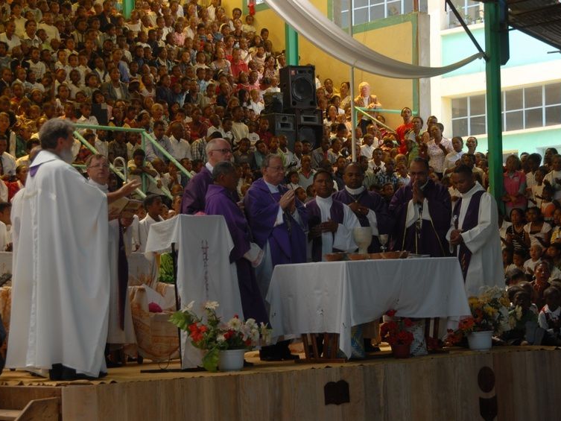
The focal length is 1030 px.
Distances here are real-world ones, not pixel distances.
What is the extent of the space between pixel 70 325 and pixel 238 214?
188 cm

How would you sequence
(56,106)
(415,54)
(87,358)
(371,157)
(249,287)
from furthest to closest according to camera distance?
1. (415,54)
2. (371,157)
3. (56,106)
4. (249,287)
5. (87,358)

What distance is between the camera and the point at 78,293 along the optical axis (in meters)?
6.28

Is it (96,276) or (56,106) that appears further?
(56,106)

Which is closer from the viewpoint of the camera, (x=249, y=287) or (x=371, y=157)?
(x=249, y=287)

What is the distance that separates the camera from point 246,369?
7.01 meters

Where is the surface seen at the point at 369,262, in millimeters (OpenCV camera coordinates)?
(641, 377, 7439)

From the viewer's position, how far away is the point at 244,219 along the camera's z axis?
303 inches

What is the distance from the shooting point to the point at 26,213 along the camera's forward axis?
6.49 m

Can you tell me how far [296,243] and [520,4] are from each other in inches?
244

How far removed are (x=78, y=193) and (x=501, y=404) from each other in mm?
3742

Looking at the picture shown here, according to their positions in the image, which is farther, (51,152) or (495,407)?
(495,407)

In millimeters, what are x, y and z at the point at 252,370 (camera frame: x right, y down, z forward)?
(-191, 1078, 6917)

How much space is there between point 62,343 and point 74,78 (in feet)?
31.8

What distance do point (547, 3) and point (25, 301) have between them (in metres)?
8.85

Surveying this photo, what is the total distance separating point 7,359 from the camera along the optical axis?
6455 mm

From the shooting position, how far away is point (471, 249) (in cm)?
919

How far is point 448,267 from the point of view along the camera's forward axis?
26.0 feet

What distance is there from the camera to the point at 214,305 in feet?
22.2

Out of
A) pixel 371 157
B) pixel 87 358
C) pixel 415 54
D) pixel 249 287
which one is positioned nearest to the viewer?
pixel 87 358

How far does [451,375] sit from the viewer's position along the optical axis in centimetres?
766

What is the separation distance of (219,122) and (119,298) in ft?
28.7

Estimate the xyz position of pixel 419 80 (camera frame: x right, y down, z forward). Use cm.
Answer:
(299, -280, 2220)
